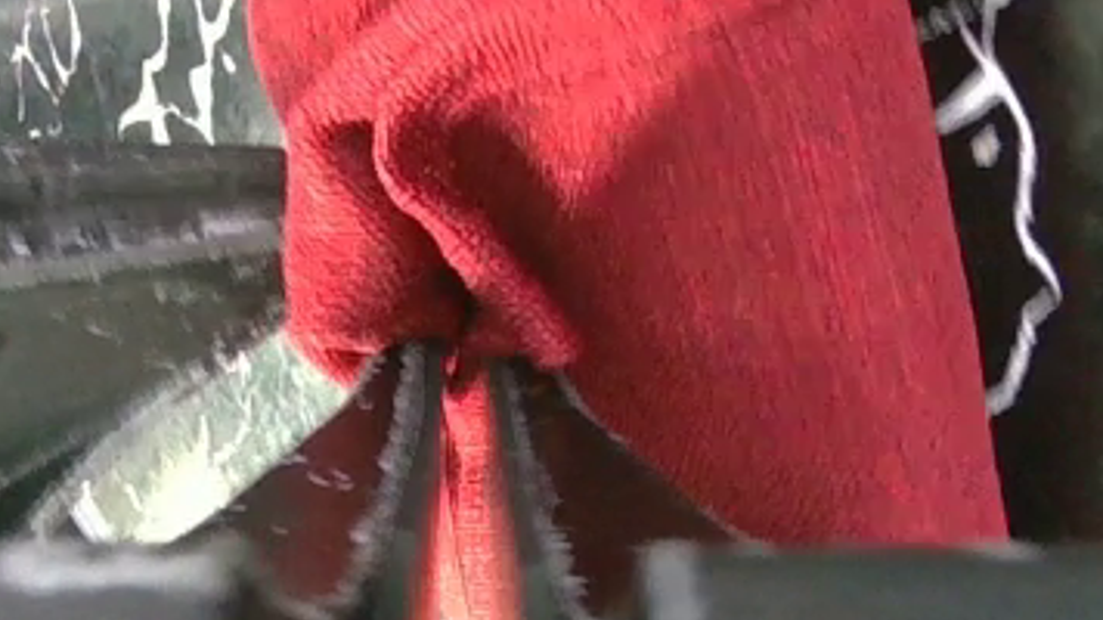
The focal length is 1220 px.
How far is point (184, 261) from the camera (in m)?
0.120
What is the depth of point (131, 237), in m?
0.119
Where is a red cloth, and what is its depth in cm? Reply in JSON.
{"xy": [599, 94], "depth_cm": 10.7}
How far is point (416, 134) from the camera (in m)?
0.110
